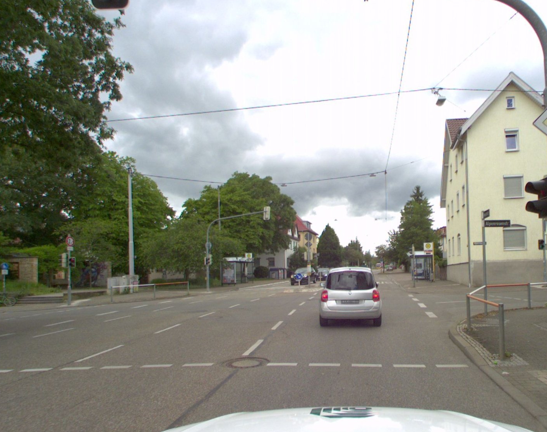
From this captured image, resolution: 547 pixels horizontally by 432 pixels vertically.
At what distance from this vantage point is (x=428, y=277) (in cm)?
3210

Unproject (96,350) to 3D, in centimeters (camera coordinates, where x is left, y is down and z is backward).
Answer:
(359, 281, -826)

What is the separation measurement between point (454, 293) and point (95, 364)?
18.6 metres

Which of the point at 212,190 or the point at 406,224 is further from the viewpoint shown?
the point at 406,224

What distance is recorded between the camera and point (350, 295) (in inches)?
347

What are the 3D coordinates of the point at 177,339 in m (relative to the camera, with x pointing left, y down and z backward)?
(2.20, 2.90, -9.08)

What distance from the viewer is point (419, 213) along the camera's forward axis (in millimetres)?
65115

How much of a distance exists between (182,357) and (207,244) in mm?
28279

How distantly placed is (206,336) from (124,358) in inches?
88.7

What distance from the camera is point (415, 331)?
328 inches

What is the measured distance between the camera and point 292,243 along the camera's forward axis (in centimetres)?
6817

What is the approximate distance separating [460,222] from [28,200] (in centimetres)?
4075

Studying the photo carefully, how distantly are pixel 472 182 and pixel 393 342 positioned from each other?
18571mm

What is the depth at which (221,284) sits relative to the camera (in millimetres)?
40761

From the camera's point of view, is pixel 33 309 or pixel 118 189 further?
pixel 118 189

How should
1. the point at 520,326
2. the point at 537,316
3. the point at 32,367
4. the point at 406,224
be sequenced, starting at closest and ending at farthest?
the point at 32,367
the point at 520,326
the point at 537,316
the point at 406,224

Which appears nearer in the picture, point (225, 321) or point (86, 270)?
point (225, 321)

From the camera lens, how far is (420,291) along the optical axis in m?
22.5

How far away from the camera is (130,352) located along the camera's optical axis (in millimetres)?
7788

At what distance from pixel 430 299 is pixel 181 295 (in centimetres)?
1848

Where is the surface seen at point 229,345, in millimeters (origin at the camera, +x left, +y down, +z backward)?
(860, 2641, -7692)

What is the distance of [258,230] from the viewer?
47.1 meters

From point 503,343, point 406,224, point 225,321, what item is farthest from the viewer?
point 406,224
